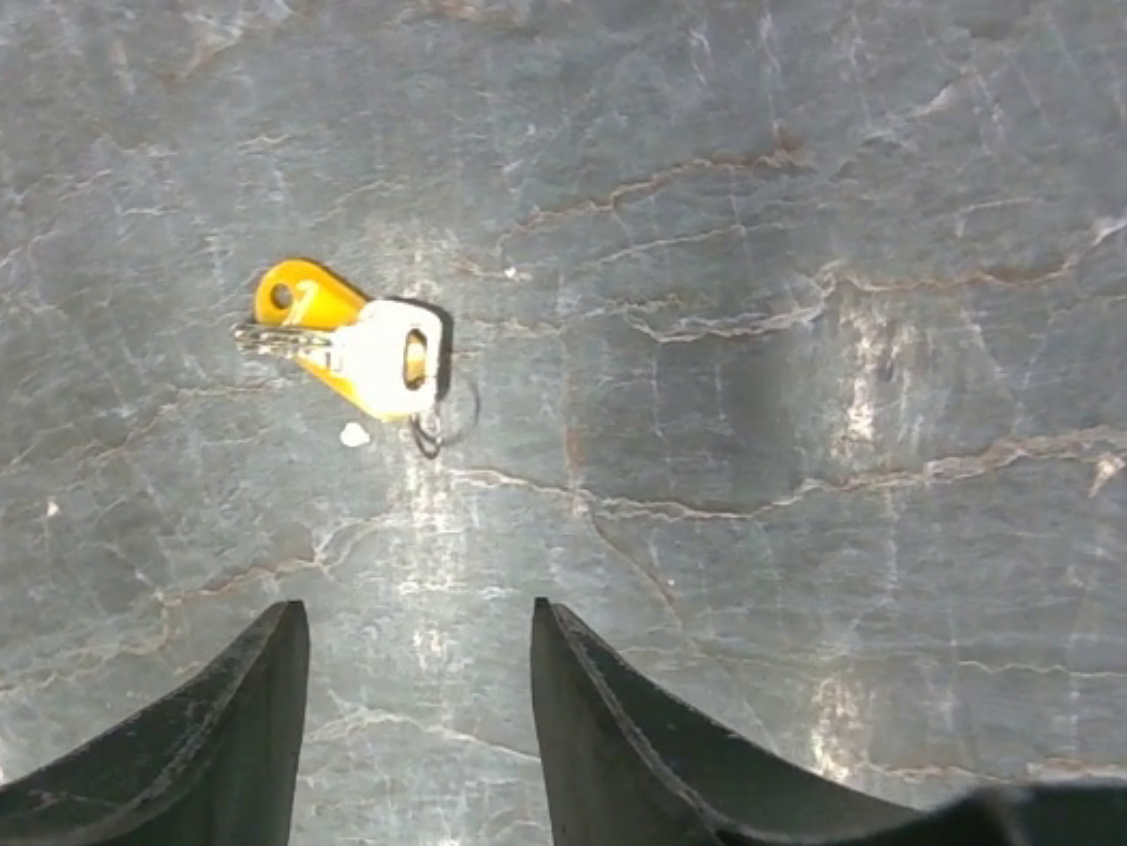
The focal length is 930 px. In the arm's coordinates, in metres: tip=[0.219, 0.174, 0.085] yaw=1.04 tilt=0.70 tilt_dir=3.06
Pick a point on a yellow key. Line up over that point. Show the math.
Yellow key: pixel (301, 301)
Spot straight below the gripper: (528, 511)
Error right in the image ≈ -0.055 m
Error up in the image ≈ 0.048 m
Image right, in the arm's axes = (cos(yaw), sin(yaw)) = (cos(1.04), sin(1.04)) = (0.506, 0.862)
Image up, in the arm's axes = (-sin(yaw), cos(yaw)) = (-0.862, 0.506)
Move = error right * image right + error up * image up = -0.055 * (0.506, 0.862) + 0.048 * (-0.862, 0.506) = (-0.069, -0.023) m
New position = tip + move = (0.219, 0.174) + (-0.069, -0.023) = (0.150, 0.151) m
Length of the move = sqrt((-0.069)^2 + (-0.023)^2) = 0.073 m
Lined up to begin with (within 0.02 m)? 0.073 >= 0.02, so no
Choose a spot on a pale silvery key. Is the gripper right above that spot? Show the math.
Pale silvery key: pixel (393, 355)
Spot straight below the gripper: (528, 511)
Error right in the image ≈ -0.032 m
Error up in the image ≈ 0.036 m
Image right, in the arm's axes = (cos(yaw), sin(yaw)) = (cos(1.04), sin(1.04)) = (0.506, 0.862)
Image up, in the arm's axes = (-sin(yaw), cos(yaw)) = (-0.862, 0.506)
Move = error right * image right + error up * image up = -0.032 * (0.506, 0.862) + 0.036 * (-0.862, 0.506) = (-0.047, -0.009) m
New position = tip + move = (0.219, 0.174) + (-0.047, -0.009) = (0.172, 0.165) m
Length of the move = sqrt((-0.047)^2 + (-0.009)^2) = 0.048 m
Lined up (within 0.02 m)? 0.048 >= 0.02, so no
